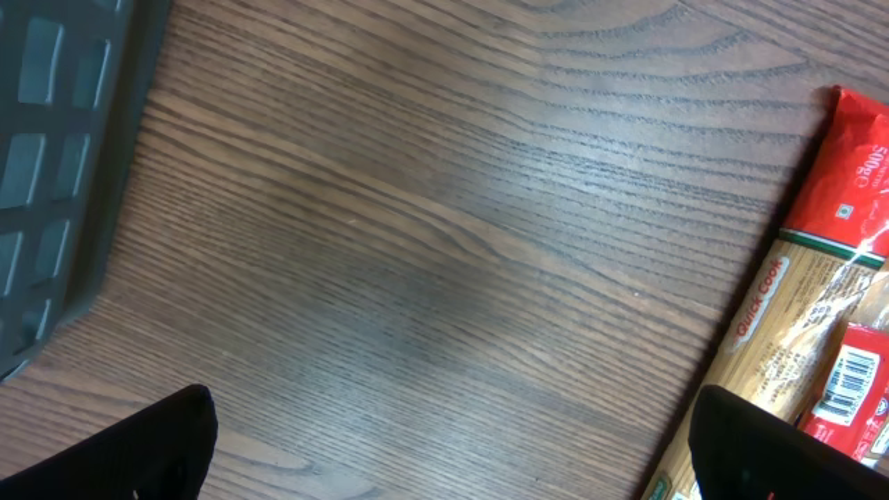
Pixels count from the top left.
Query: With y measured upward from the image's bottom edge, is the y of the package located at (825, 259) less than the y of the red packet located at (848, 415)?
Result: no
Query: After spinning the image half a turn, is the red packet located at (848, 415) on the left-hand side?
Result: yes
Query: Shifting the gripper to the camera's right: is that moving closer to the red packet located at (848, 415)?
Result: yes
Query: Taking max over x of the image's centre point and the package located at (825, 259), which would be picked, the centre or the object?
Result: the object
